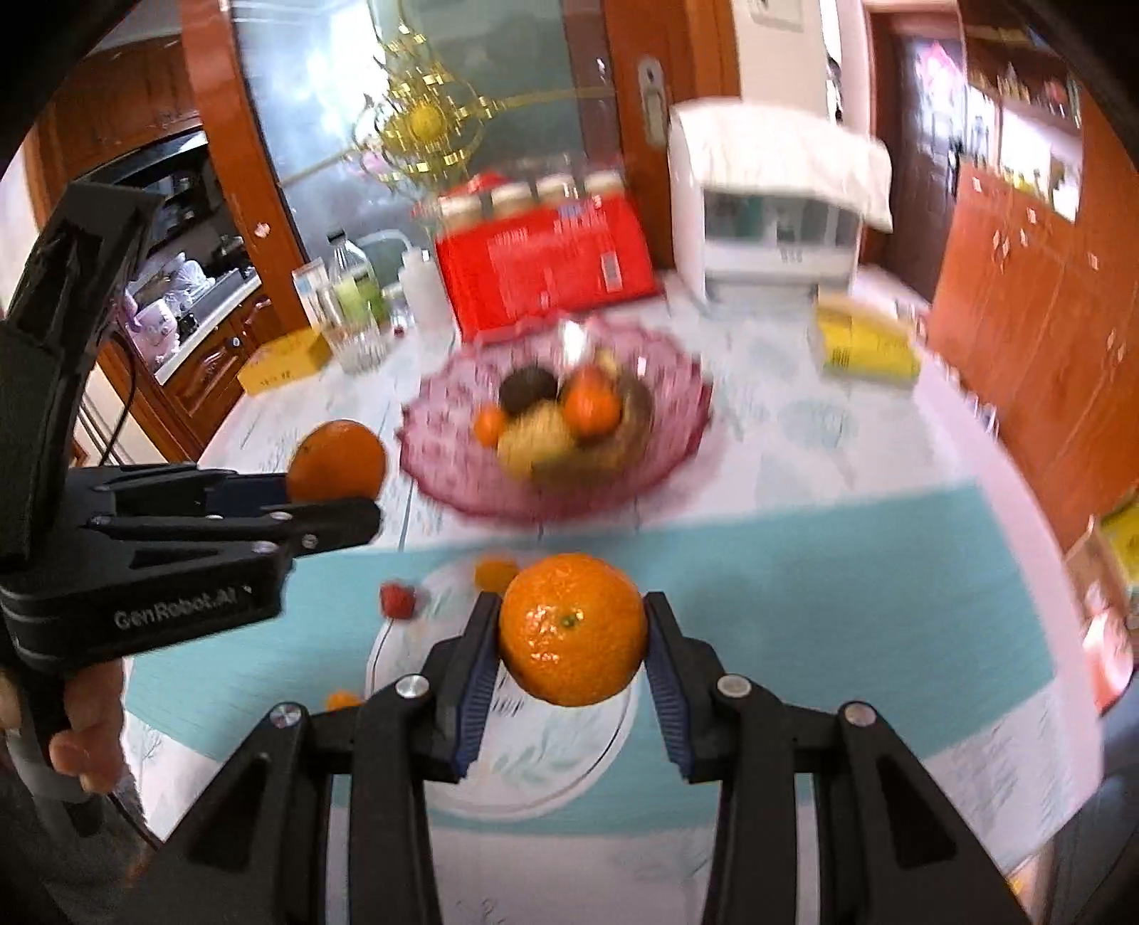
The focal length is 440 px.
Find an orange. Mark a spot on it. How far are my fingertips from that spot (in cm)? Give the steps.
Where the fingertips would meet: at (574, 609), depth ≈ 12.9 cm
Orange: at (571, 621), depth ≈ 9.9 cm
Ahead = object depth − fingertip depth = 9.9 − 12.9 = -3.0 cm
Right of the fingertips ≈ -0.1 cm
Down from the fingertips ≈ -0.6 cm
Total distance = √(ahead² + right² + down²) = √((-3.0)² + (-0.1)² + (-0.6)²) = 3.1 cm
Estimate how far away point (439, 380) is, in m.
0.417
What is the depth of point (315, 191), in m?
0.535
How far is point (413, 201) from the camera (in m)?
0.588
